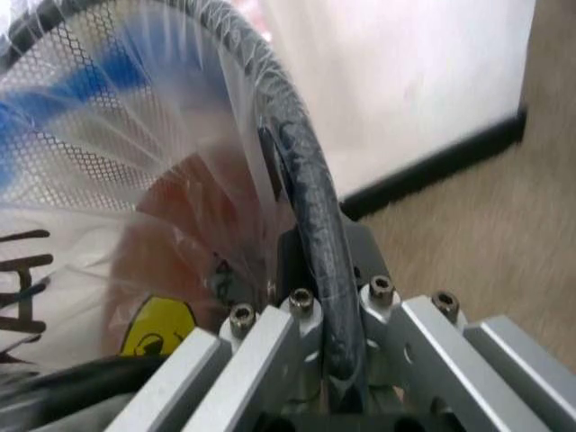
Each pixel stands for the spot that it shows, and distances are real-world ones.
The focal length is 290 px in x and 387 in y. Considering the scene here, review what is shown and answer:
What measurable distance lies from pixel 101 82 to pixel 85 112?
0.020 m

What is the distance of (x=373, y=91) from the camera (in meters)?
0.428

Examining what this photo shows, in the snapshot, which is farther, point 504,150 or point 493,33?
point 504,150

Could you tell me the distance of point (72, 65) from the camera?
15.3cm

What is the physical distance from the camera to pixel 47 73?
0.497ft

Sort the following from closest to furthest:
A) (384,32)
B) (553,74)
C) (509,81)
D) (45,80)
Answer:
(45,80), (384,32), (509,81), (553,74)

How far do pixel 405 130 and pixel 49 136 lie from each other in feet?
1.485

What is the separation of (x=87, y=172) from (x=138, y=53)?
7.9 centimetres

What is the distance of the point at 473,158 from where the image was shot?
0.499 metres

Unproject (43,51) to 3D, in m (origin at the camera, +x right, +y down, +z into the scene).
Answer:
(-0.119, -0.062, 0.144)

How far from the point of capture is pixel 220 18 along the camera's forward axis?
113 mm

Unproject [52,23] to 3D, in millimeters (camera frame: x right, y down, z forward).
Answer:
(-108, -68, 135)

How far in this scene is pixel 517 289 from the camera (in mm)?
376

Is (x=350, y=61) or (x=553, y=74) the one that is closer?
(x=350, y=61)

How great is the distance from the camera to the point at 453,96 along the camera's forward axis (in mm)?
452

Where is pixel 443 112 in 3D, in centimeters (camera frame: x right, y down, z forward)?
(25.4, -12.9, 46.3)

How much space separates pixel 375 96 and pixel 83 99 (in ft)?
1.233

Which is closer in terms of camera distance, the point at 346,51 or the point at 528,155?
the point at 346,51

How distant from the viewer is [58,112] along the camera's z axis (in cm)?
16.8

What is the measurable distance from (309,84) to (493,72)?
289 mm

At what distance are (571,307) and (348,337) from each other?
1.359 ft

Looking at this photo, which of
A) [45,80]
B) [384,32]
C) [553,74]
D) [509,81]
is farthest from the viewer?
[553,74]

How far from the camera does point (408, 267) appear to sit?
0.450 metres
